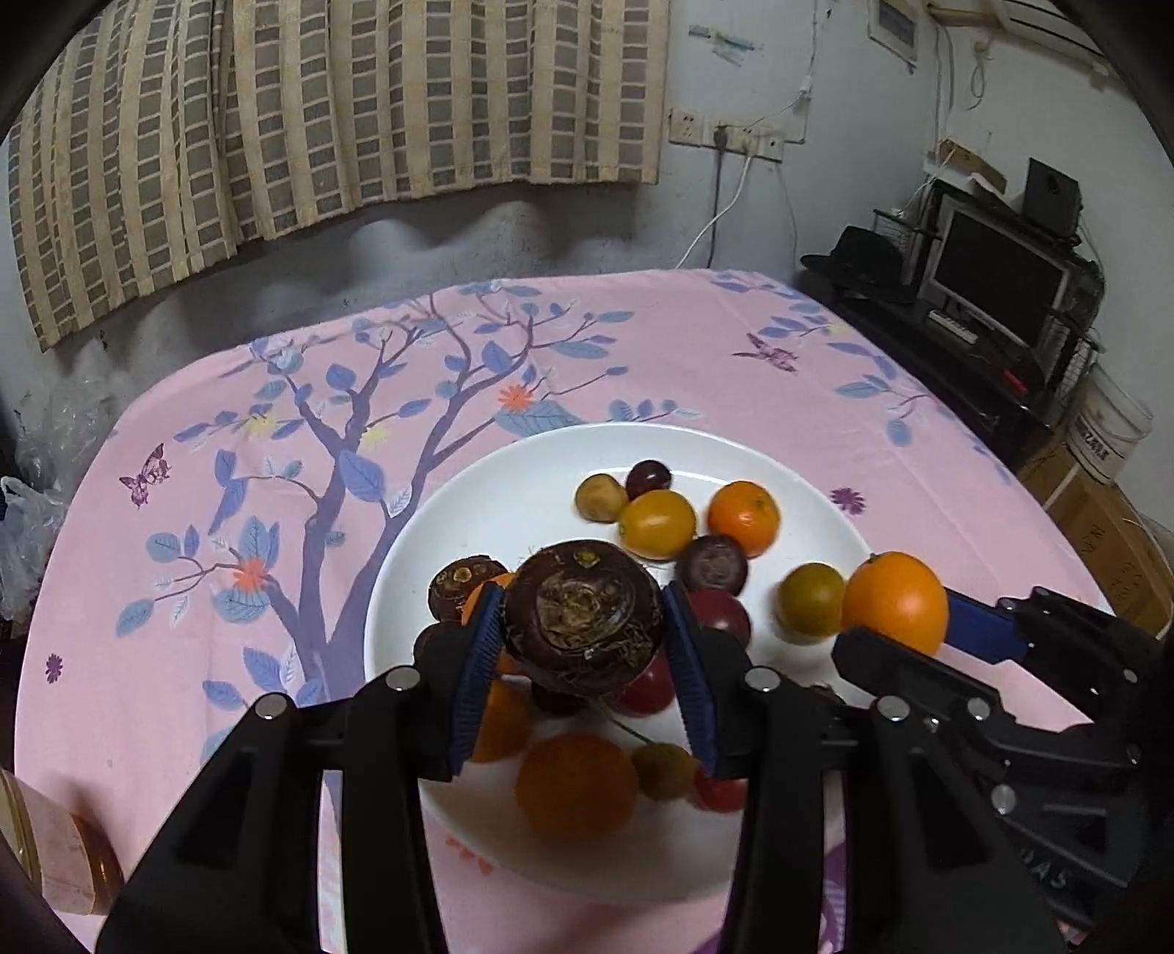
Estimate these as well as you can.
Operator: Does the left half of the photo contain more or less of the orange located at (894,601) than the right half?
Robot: Less
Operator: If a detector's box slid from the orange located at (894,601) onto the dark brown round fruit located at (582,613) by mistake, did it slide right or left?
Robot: Left
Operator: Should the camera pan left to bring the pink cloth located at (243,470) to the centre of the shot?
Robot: Yes
